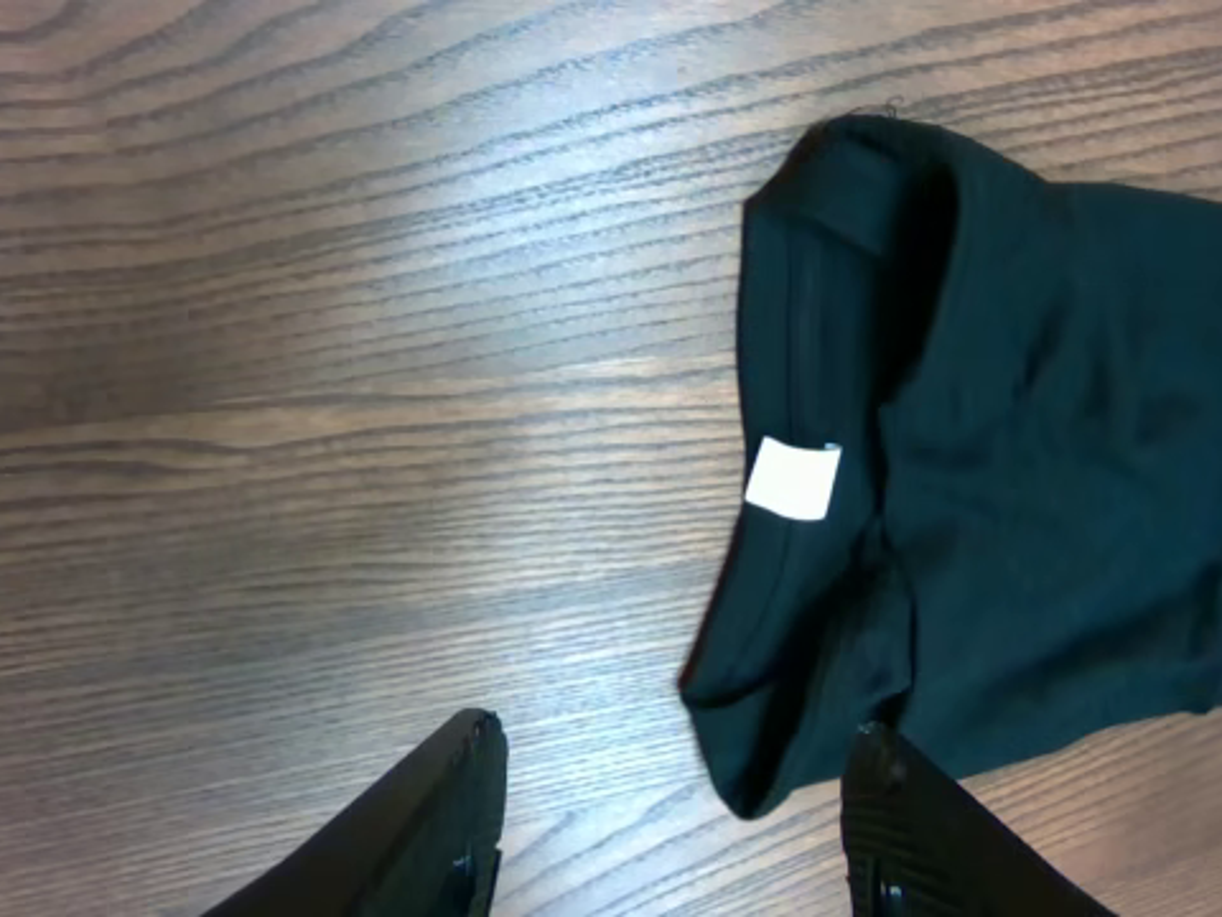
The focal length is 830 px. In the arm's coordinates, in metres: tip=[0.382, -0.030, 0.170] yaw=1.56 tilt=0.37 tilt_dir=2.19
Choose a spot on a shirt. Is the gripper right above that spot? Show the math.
Shirt: at (1085, 459)
Where the gripper would land: (508, 434)
Offset right in the picture ≈ 0.223 m
Offset up in the picture ≈ -0.021 m
Picture right, in the arm's axes = (cos(yaw), sin(yaw)) = (cos(1.56), sin(1.56)) = (0.011, 1.000)
Picture up, in the arm's axes = (-sin(yaw), cos(yaw)) = (-1.000, 0.011)
Move = offset right · picture right + offset up · picture up = 0.223 · (0.011, 1.000) + (-0.021) · (-1.000, 0.011) = (0.023, 0.223) m
Goal = tip + move = (0.382, -0.030) + (0.023, 0.223) = (0.405, 0.193) m
Distance to move = √(0.023² + 0.223²) = 0.224 m
Lined up (within 0.02 m)? 0.224 ≥ 0.02, so no
